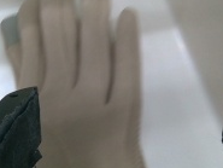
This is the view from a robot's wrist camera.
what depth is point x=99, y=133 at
8.8 in from the camera.
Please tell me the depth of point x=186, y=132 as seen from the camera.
Maybe 9.4 in.
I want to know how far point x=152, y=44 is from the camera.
10.4 in from the camera.
